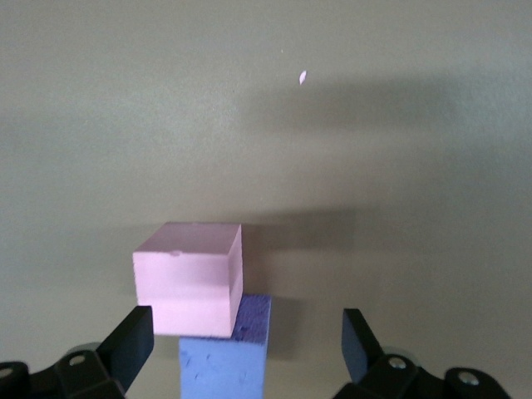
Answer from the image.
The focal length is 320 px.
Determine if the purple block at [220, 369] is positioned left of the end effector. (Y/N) Y.
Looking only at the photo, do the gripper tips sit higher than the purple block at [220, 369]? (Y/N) Y.
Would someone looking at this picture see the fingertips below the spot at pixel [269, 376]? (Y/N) N.
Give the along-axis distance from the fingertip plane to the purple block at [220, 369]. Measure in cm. 5.2 cm.
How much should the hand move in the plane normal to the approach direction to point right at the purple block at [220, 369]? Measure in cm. Left by 2.3 cm, down by 5.8 cm.
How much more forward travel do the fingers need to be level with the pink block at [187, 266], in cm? 4.0 cm.
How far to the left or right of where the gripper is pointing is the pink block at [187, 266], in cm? Left by 4.1 cm.
